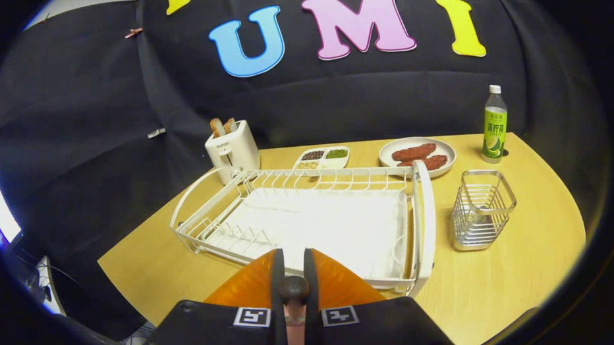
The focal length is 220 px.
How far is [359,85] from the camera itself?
64.3cm

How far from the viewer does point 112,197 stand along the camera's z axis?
61.1 centimetres

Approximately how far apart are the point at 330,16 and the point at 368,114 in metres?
0.417

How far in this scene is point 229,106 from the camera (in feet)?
2.549

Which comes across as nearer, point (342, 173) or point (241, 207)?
point (342, 173)

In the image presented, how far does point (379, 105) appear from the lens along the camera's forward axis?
0.663m

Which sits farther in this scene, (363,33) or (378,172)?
(363,33)

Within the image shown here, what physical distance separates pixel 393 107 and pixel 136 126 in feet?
3.416

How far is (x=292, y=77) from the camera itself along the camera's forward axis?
26.52 inches

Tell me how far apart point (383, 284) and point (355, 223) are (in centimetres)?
16.8

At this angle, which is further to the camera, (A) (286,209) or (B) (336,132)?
(B) (336,132)

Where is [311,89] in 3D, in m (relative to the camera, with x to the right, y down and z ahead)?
(0.020, -0.324, 0.683)

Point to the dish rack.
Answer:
[425,214]

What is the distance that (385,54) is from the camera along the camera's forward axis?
22.27 inches

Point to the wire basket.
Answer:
(483, 208)

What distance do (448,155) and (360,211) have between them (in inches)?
11.80

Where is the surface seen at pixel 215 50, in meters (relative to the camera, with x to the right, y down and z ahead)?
(-0.349, -0.543, 0.653)

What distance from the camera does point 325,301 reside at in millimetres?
82

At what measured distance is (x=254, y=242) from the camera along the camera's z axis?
1.193ft

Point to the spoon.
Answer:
(294, 288)
